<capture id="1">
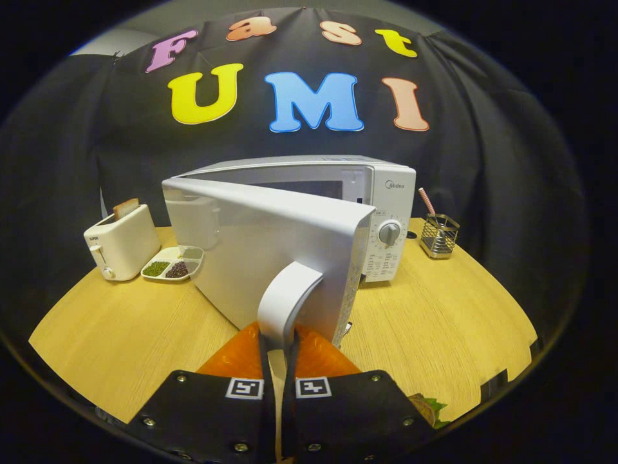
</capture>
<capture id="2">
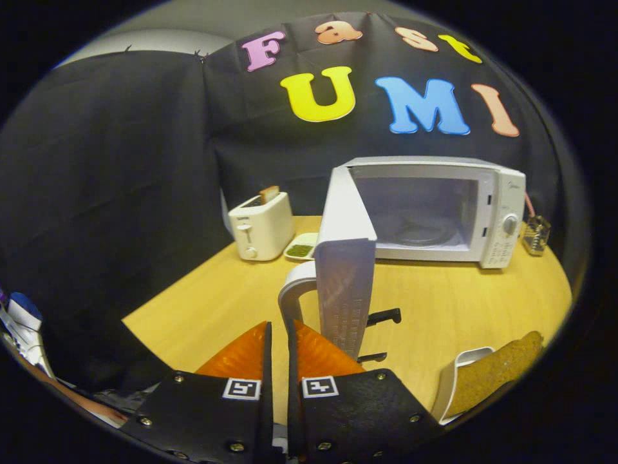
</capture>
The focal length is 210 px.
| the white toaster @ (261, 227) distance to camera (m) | 0.517 |
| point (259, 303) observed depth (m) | 0.395 |
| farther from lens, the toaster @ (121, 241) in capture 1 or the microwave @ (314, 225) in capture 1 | toaster |
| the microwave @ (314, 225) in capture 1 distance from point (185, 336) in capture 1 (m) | 0.304 |
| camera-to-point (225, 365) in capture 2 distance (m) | 0.075 |
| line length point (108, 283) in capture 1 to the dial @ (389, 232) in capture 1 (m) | 0.651 |
